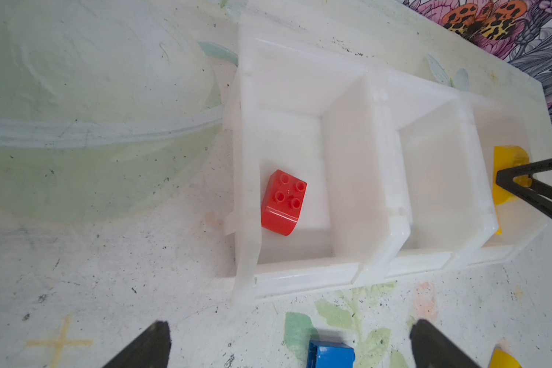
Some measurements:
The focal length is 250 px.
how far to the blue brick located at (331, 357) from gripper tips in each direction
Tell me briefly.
0.033 meters to the right, 0.121 meters down and 0.068 meters forward in the hand's frame.
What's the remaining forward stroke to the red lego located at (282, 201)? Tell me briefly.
Something like 0.124 meters.
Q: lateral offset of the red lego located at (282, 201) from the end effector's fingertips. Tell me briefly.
Estimate: 0.009 meters to the left.
